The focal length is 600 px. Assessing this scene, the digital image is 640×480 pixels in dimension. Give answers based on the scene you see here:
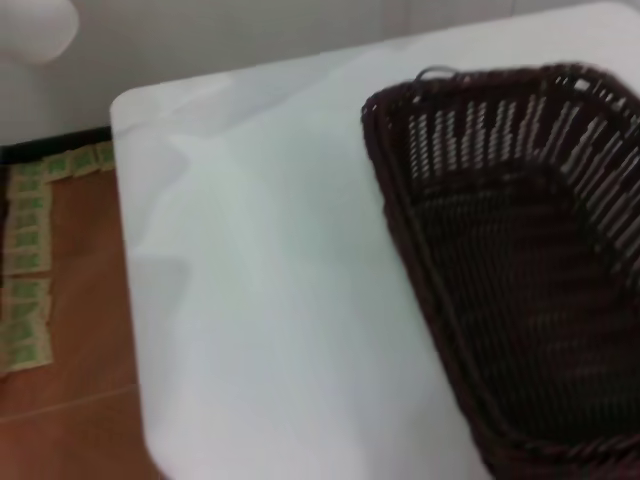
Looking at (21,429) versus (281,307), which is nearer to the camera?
(281,307)

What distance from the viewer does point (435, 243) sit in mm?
461

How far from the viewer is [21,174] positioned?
64.68 inches

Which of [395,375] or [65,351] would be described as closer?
[395,375]

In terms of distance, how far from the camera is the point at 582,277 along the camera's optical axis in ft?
1.434

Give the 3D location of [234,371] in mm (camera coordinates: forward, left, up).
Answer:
(399, 61, -86)

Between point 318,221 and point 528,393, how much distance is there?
0.669 feet

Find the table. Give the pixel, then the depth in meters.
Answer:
(261, 301), 0.436 meters

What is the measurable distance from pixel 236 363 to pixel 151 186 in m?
0.196

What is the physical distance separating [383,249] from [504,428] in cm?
21.4

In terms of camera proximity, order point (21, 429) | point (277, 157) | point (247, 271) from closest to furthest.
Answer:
point (247, 271)
point (277, 157)
point (21, 429)

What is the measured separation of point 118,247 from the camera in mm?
1457

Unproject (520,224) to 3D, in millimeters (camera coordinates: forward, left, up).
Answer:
(473, -151, 13)

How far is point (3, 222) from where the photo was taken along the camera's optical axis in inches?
60.01

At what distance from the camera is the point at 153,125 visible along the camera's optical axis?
580 millimetres

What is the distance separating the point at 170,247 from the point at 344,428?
200mm

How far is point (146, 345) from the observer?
1.360 feet

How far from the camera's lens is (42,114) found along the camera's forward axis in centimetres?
159.6
